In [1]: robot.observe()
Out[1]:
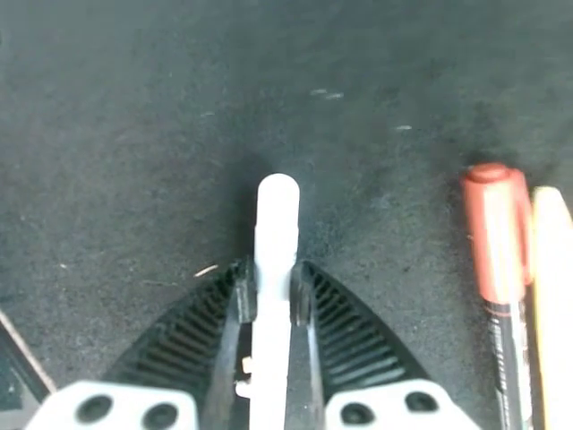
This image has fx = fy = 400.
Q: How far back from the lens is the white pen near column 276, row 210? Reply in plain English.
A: The white pen near column 276, row 210 sits 12.9 cm from the camera.
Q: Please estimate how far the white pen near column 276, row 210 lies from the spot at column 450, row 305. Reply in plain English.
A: The distance separating the white pen near column 276, row 210 and the spot at column 450, row 305 is roughly 7.2 cm.
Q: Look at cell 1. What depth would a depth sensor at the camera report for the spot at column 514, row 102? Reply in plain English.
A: In camera coordinates, the spot at column 514, row 102 has a depth of 11.7 cm.
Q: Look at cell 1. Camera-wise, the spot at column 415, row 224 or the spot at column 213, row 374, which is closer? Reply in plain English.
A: Between the spot at column 213, row 374 and the spot at column 415, row 224, the nearer to the camera turns out to be the spot at column 213, row 374.
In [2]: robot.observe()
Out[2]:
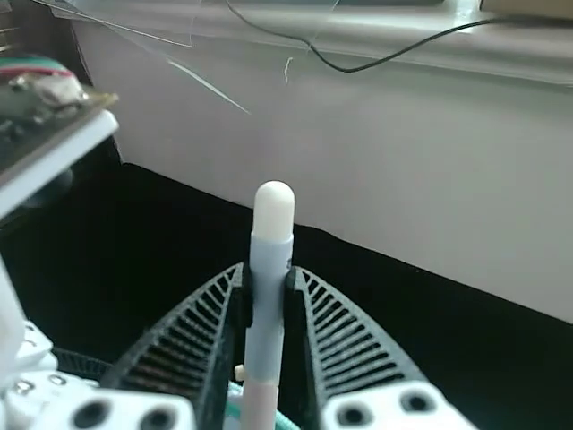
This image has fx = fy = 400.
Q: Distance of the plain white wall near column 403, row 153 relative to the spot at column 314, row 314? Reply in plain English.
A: The spot at column 314, row 314 and the plain white wall near column 403, row 153 are 28.1 cm apart.
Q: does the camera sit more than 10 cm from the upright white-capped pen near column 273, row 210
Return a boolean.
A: True
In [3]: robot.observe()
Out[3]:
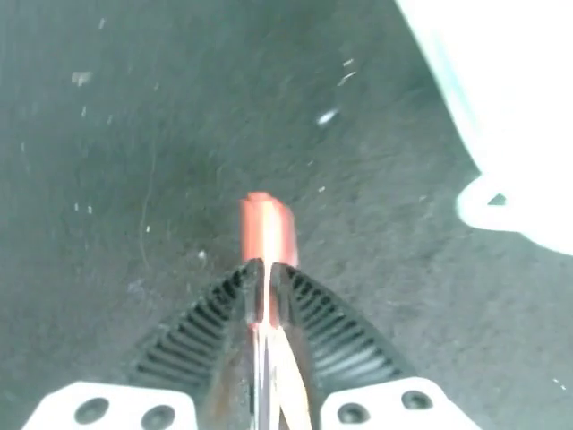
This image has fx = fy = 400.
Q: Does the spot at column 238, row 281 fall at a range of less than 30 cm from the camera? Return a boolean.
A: True
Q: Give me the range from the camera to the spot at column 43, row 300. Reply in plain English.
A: Along the camera's viewing axis, the spot at column 43, row 300 is 14.7 cm out.
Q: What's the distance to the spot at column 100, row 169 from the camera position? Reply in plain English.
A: From the lens, the spot at column 100, row 169 is about 14.6 cm away.
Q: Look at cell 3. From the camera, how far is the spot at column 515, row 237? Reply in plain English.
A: The spot at column 515, row 237 lies at roughly 19.4 cm from the camera.
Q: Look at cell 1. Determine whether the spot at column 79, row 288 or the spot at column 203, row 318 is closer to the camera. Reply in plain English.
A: Measured from the camera, the closer of the spot at column 79, row 288 and the spot at column 203, row 318 is the spot at column 203, row 318.
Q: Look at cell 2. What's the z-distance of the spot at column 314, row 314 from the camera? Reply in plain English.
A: The spot at column 314, row 314 lies at roughly 10.9 cm from the camera.
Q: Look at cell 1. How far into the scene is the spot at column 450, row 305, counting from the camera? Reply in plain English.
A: The range from the camera to the spot at column 450, row 305 is 14.5 cm.
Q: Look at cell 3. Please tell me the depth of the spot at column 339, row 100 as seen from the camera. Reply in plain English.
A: The distance from the camera to the spot at column 339, row 100 comes out to 16.6 cm.
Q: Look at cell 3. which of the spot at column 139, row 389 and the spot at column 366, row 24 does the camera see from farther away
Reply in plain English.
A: Of the two, the spot at column 139, row 389 and the spot at column 366, row 24, the farther is the spot at column 366, row 24.
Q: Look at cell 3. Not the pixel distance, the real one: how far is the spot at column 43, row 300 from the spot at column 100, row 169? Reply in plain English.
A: The segment joining the spot at column 43, row 300 and the spot at column 100, row 169 has a length of 5.2 cm.
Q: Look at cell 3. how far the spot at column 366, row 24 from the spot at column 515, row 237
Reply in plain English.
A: The distance of the spot at column 366, row 24 from the spot at column 515, row 237 is about 12.1 cm.
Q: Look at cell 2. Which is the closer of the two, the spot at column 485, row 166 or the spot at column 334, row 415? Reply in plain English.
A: From the camera's viewpoint, the closer of the spot at column 485, row 166 and the spot at column 334, row 415 is the spot at column 334, row 415.
